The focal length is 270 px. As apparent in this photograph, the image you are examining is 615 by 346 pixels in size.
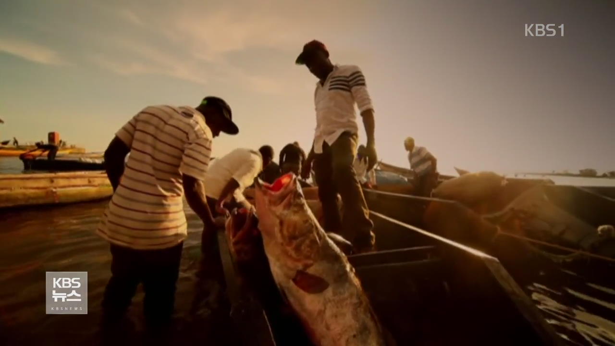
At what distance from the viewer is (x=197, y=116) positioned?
2.46 m

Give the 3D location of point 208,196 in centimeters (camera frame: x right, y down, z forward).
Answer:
(-169, 41, 462)

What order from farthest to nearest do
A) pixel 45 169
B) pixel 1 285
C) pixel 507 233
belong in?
pixel 45 169 > pixel 507 233 > pixel 1 285

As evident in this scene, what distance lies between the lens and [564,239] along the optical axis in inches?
232

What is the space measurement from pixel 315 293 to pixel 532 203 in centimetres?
695

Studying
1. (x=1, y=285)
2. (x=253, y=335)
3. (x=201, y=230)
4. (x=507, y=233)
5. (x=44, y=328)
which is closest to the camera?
(x=253, y=335)

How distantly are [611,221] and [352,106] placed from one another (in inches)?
297

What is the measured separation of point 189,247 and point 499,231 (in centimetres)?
635

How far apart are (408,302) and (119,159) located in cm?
276

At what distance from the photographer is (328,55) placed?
3.84 meters

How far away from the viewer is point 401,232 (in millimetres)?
3564

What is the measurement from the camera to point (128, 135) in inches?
91.4

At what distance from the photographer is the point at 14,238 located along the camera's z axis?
6055 millimetres

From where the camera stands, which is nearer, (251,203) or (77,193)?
(251,203)

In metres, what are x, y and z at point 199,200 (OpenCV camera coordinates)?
(-0.98, 0.25, 2.45)

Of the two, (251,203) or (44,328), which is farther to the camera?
(251,203)

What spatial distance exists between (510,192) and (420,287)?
5916mm

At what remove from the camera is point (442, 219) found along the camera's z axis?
492cm

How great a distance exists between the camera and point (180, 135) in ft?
7.61

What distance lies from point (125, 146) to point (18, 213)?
1002cm

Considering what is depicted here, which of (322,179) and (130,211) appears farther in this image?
(322,179)

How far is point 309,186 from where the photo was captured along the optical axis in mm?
7473

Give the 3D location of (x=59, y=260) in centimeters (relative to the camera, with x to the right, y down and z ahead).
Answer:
(-449, 159, 489)
